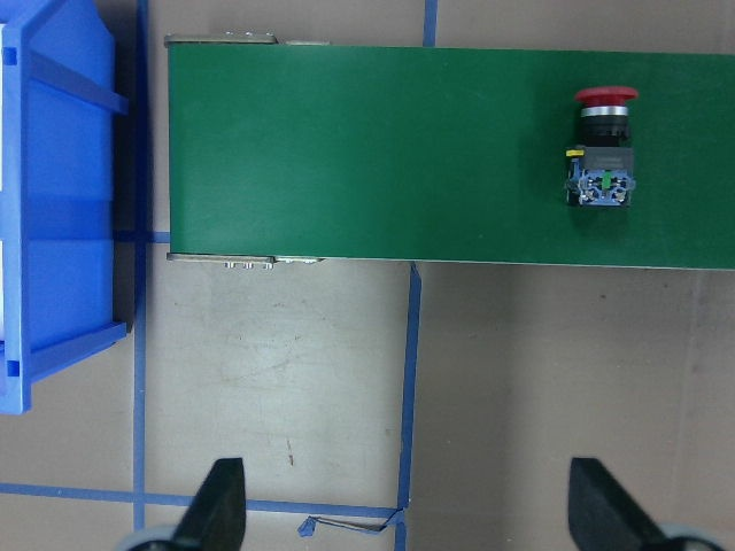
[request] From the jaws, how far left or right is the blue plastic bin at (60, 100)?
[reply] 22.7 cm to the left
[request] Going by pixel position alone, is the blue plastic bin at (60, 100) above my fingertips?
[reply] yes
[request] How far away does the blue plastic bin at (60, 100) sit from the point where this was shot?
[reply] 36.5 cm
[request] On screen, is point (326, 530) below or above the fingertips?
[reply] below
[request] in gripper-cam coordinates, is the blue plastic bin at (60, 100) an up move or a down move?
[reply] up
